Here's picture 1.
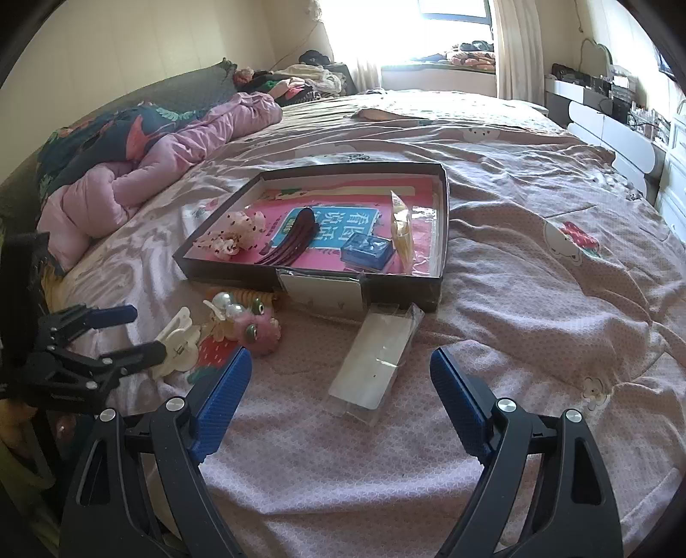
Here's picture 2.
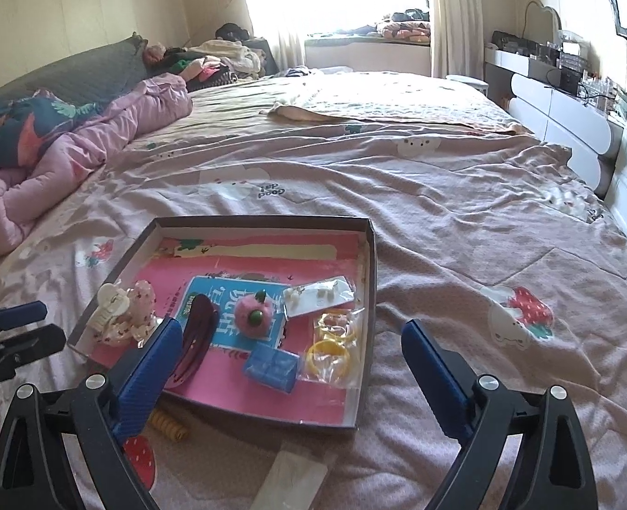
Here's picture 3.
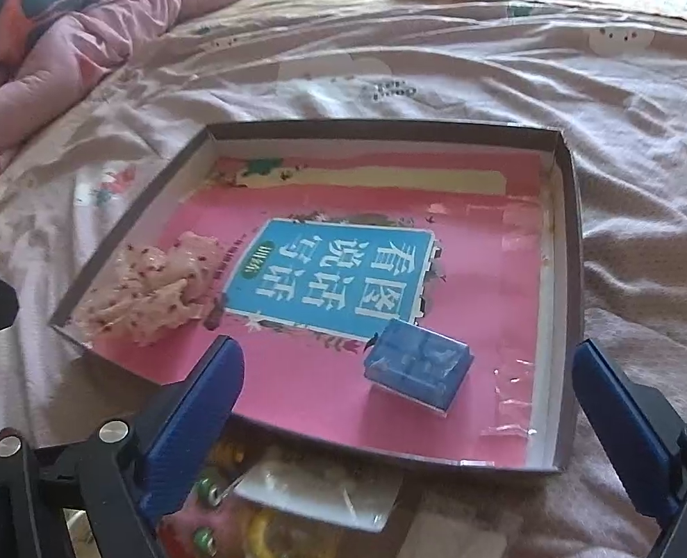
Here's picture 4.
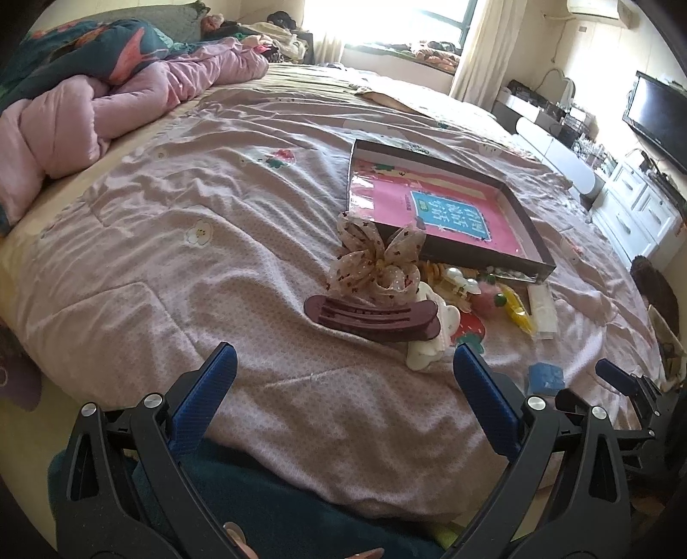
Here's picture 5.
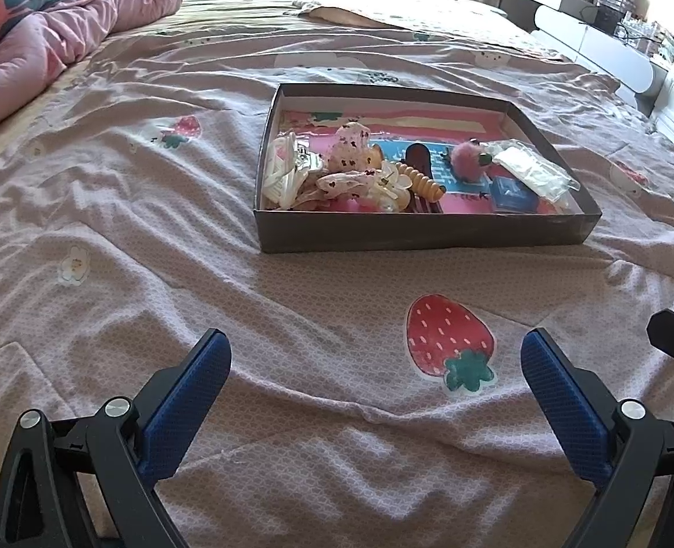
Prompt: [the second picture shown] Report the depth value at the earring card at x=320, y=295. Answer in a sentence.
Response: The distance between the lens and the earring card at x=320, y=295 is 0.267 meters.

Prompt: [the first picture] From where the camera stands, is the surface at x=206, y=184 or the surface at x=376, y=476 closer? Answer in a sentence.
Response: Between the surface at x=206, y=184 and the surface at x=376, y=476, the one closer to the camera is the surface at x=376, y=476.

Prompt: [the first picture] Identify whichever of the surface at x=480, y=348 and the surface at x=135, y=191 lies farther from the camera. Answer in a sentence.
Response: Out of the surface at x=480, y=348 and the surface at x=135, y=191, the one further from the camera is the surface at x=135, y=191.

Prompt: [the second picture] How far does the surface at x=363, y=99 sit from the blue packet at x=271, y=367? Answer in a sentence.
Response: The real-world distance between the blue packet at x=271, y=367 and the surface at x=363, y=99 is approximately 0.920 meters.

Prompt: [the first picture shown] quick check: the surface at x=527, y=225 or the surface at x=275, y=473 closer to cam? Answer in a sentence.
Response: Checking the surface at x=527, y=225 against the surface at x=275, y=473, the one with less depth is the surface at x=275, y=473.

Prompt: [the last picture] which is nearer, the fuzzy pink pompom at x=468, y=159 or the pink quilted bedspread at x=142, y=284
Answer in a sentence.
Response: Comparing the fuzzy pink pompom at x=468, y=159 and the pink quilted bedspread at x=142, y=284, the smaller distance from the camera belongs to the pink quilted bedspread.

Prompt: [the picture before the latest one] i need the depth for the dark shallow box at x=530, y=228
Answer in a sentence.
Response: The camera sees the dark shallow box at x=530, y=228 at a depth of 0.346 meters.

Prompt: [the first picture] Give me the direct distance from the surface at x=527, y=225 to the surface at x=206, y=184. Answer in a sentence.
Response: The segment joining the surface at x=527, y=225 and the surface at x=206, y=184 has a length of 0.632 meters.

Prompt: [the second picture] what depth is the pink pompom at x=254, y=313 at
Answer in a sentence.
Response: Along the camera's viewing axis, the pink pompom at x=254, y=313 is 0.241 meters out.

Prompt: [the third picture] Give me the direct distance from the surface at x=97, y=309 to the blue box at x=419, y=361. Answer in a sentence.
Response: The distance from the surface at x=97, y=309 to the blue box at x=419, y=361 is 0.192 meters.

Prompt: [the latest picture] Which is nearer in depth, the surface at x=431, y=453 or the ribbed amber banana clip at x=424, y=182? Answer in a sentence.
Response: Of the ribbed amber banana clip at x=424, y=182 and the surface at x=431, y=453, the one nearer the lens is the surface at x=431, y=453.

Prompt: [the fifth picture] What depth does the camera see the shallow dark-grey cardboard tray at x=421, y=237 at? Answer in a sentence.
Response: Along the camera's viewing axis, the shallow dark-grey cardboard tray at x=421, y=237 is 0.256 meters out.

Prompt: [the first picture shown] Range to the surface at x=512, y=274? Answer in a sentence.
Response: The distance between the lens and the surface at x=512, y=274 is 0.203 meters.

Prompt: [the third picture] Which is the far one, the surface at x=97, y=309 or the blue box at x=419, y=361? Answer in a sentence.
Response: Comparing how far the surface at x=97, y=309 and the blue box at x=419, y=361 are from the camera, the farther is the surface at x=97, y=309.

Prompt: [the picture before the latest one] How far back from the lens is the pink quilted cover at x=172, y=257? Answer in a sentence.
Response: Along the camera's viewing axis, the pink quilted cover at x=172, y=257 is 0.221 meters out.

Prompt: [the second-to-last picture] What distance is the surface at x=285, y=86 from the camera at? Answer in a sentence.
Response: Along the camera's viewing axis, the surface at x=285, y=86 is 0.812 meters out.

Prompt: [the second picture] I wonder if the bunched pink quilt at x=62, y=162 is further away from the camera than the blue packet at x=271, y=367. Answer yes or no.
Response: Yes

